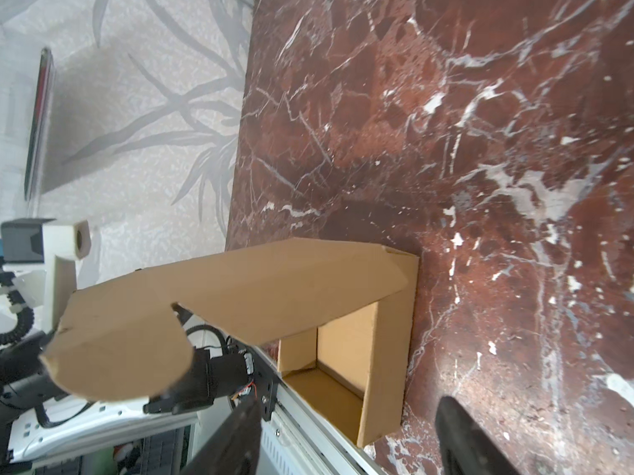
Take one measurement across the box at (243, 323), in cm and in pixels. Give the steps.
Real size ≈ 26.6 cm
Opposite edges: (73, 294), (408, 352)
Apparent size = sqrt((408 - 73)^2 + (352 - 294)^2) = 340 px
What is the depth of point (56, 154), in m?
0.557
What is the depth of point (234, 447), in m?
0.073
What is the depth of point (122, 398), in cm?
12.5
